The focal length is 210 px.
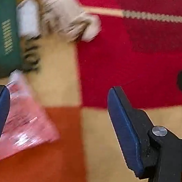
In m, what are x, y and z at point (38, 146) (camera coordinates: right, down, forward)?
(-0.046, 0.052, 0.182)

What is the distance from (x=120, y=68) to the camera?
0.24 meters

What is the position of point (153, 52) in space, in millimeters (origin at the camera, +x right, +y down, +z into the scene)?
(82, -45, 259)

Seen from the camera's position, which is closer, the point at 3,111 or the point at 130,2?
the point at 3,111

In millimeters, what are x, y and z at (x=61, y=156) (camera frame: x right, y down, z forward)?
(-25, 61, 183)

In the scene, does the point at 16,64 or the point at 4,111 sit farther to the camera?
the point at 16,64

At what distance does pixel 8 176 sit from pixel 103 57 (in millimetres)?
161

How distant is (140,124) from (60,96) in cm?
12.6

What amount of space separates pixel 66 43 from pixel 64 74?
0.132 ft

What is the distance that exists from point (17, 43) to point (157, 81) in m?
0.16

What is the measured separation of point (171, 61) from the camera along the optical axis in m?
0.26

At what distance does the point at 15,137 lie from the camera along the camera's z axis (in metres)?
0.16

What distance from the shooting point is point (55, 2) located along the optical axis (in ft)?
0.68

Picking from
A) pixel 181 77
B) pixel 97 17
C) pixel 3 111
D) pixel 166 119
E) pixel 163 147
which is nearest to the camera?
pixel 163 147

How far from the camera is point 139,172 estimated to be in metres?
0.08

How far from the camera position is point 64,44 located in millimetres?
234

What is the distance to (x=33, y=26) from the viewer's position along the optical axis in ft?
0.69

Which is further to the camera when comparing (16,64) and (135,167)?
(16,64)

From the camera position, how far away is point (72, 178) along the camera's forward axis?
0.18 meters

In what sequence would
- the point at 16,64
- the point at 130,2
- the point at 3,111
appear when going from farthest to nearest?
the point at 130,2, the point at 16,64, the point at 3,111

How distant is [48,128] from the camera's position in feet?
0.58

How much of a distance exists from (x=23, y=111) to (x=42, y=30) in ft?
0.35

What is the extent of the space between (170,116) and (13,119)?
166mm
